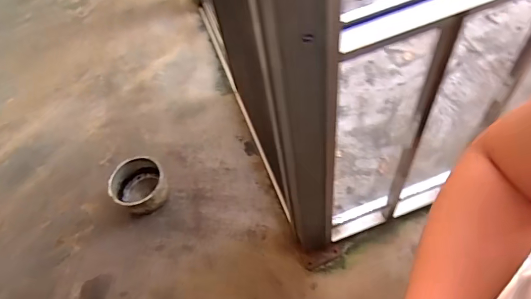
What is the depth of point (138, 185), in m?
1.49
